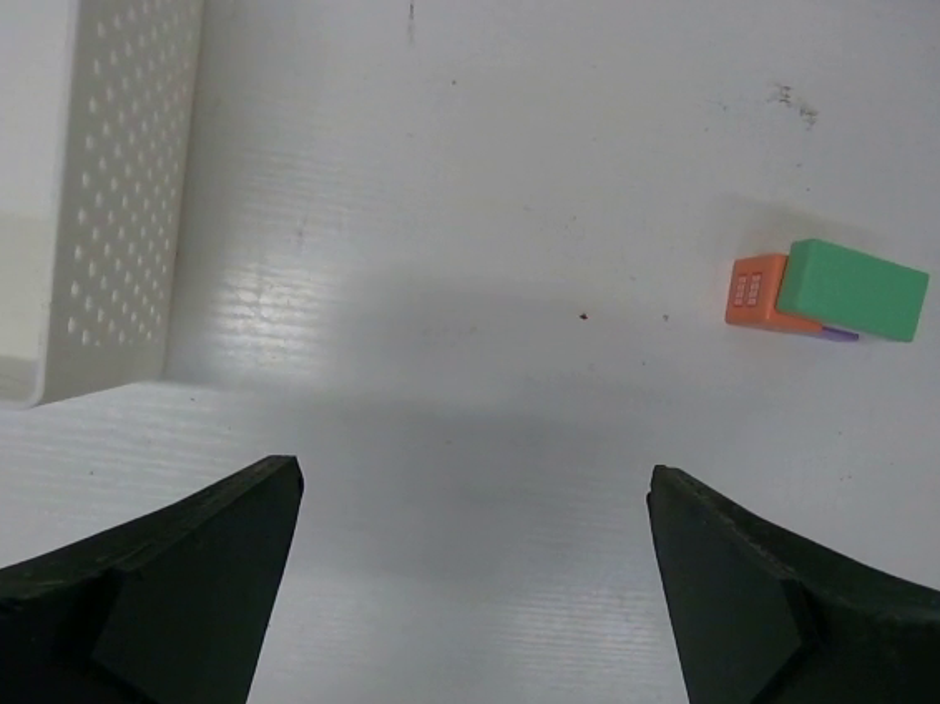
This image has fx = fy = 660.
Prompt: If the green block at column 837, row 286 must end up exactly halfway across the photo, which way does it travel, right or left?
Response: Left.

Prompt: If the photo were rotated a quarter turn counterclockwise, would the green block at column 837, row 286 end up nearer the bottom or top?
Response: Top.

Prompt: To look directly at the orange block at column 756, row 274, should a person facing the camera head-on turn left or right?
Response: Left.

